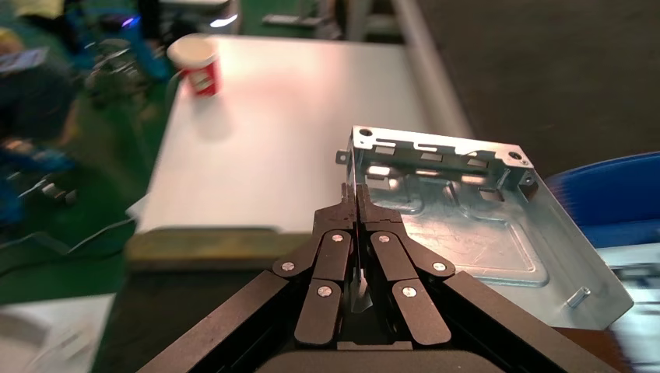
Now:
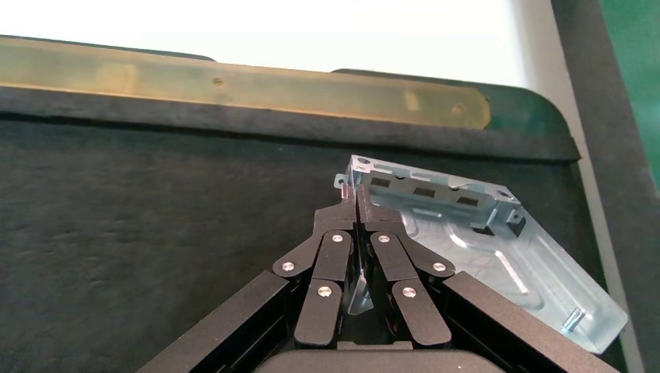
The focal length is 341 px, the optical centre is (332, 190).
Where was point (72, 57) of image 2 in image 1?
[211, 231]
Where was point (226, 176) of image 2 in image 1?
hidden
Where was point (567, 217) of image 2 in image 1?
hidden
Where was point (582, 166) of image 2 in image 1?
hidden
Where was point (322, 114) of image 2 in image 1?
hidden
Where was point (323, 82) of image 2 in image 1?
hidden
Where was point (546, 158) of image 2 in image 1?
hidden
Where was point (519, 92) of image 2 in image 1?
hidden
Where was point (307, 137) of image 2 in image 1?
hidden
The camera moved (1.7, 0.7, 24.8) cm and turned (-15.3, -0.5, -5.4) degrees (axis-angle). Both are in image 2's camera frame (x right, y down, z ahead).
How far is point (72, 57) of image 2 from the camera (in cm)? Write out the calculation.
Same point in image 1: (211, 231)
Lens distortion: small
Without the rotation = (211, 231) rotated by (15.3, 0.5, 5.4) degrees = (214, 128)
Shift in x = 214 - 72 = 142 px
Pixels from centre = 214 - 332 = -118 px
Depth = (focal length · move right - pixels from centre · move ahead) / shift = (341 · 1.7 - (-118) · 24.8) / 142 = (579.7 - (-2926.4)) / 142 = 3506.1 / 142 = 24.7 cm
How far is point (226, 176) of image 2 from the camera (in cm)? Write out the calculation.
Same point in image 1: hidden, so can't triangulate
Depth ≈ 23.1 cm
